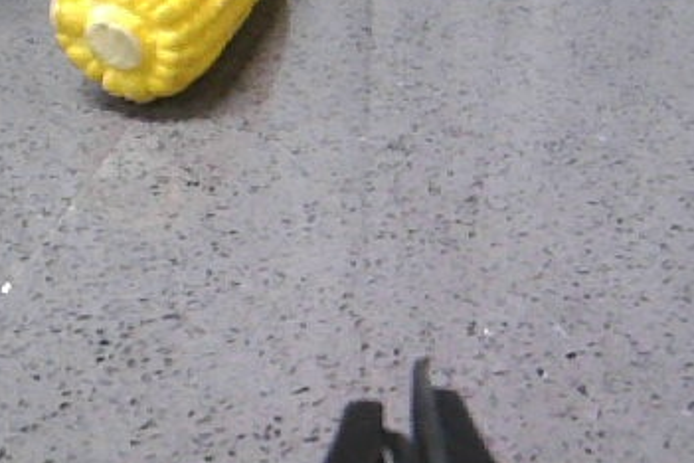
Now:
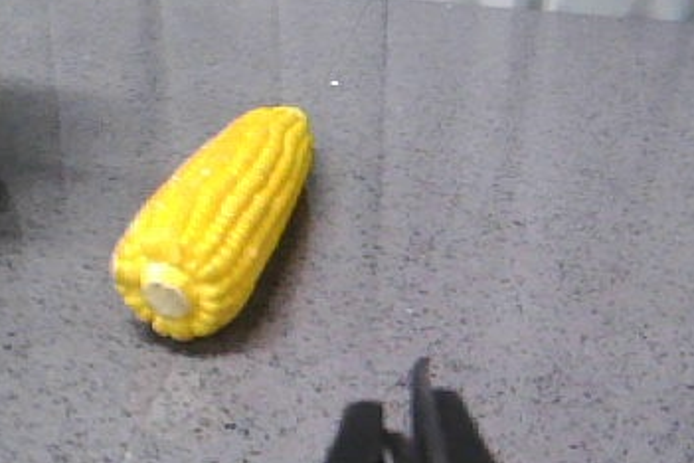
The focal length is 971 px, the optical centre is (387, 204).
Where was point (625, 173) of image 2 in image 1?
out of view
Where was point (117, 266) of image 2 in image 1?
[57, 9]
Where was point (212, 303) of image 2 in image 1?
[170, 52]
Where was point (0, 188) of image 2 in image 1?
out of view
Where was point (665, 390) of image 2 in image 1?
out of view
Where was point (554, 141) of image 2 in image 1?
out of view
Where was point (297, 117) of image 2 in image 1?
out of view
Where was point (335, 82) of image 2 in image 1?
out of view
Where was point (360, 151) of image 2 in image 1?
out of view
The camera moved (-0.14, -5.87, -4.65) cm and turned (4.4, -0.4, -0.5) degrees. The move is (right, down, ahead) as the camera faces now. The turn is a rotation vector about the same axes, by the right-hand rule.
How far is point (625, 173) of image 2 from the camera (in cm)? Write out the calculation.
Same point in image 1: out of view, so can't triangulate
Estimated depth ~ 51.2 cm
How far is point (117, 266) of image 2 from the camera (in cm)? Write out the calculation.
Same point in image 1: (57, 9)
Lens distortion: small
With the camera's turn undone = (57, 9) rotated by (-4.4, 0.4, 0.5) degrees = (70, 83)
Disparity in y = 83 - 266 = -183 px
Pixels from centre = 83 - 204 = -121 px
Depth = (focal length * move down - pixels from centre * move ahead) / disparity = (971 * (-5.87) - (-121) * (-4.65)) / (-183) = (-5699.77 - 562.65) / (-183) = -6262.42 / (-183) = 34.2 cm
